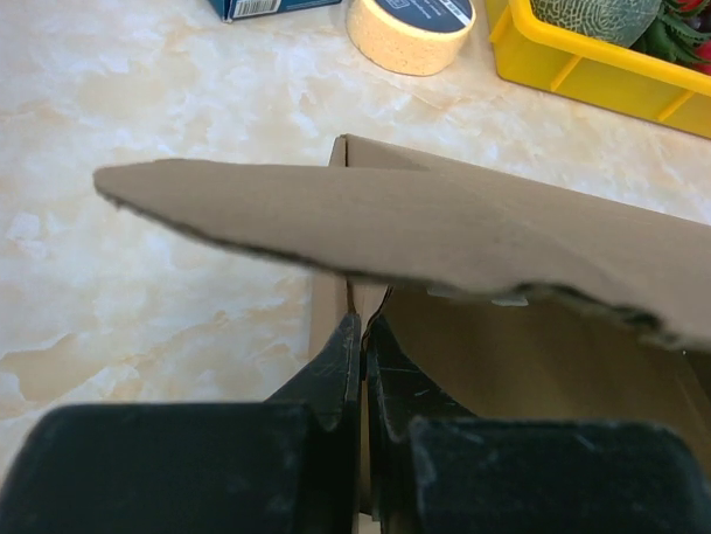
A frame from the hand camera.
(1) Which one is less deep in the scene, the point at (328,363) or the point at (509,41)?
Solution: The point at (328,363).
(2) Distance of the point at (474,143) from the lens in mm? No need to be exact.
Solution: 363mm.
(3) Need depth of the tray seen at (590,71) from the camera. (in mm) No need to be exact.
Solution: 392mm.
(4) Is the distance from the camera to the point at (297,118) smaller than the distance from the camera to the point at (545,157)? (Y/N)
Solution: Y.
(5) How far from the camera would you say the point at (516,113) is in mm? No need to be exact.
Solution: 396mm.
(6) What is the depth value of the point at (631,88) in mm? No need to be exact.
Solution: 407mm.
